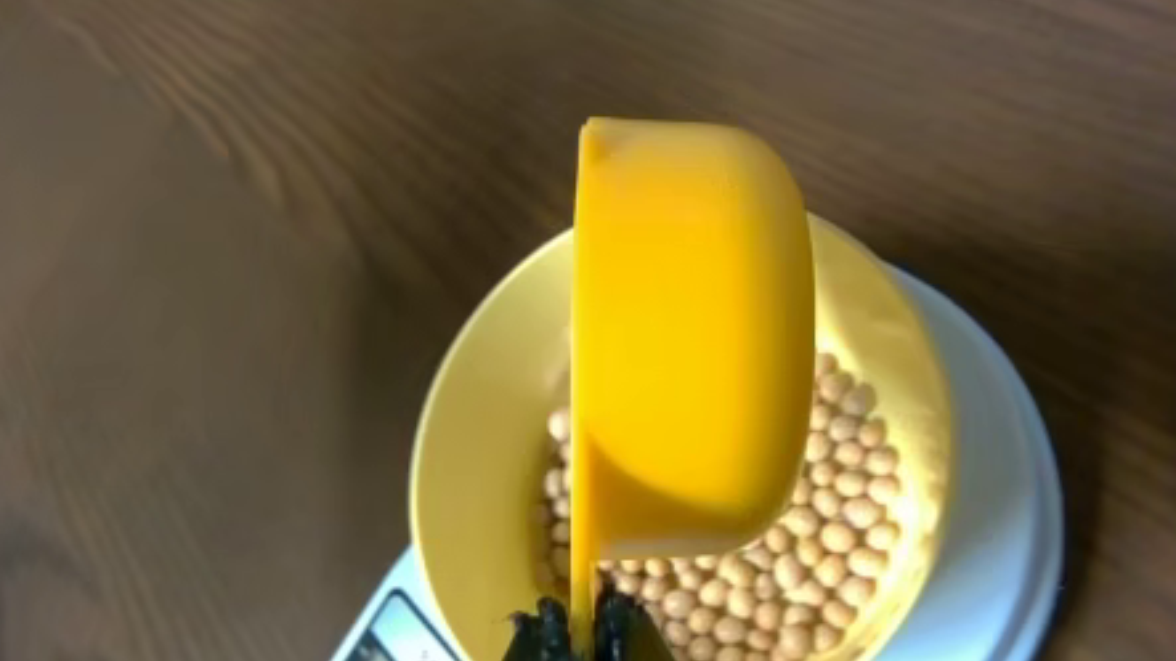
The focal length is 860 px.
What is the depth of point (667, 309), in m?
0.097
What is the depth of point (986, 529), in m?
0.185
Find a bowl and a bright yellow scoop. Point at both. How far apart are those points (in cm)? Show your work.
Bowl: at (500, 388), depth ≈ 22.0 cm
Bright yellow scoop: at (694, 272), depth ≈ 9.8 cm
Difference in the image plane ≈ 3.4 cm
Depth difference = 22.0 - 9.8 = 12.2 cm
Total distance = √(difference in the image plane² + depth difference²) = √(3.4² + 12.2²) = 12.7 cm
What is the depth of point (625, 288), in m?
0.097
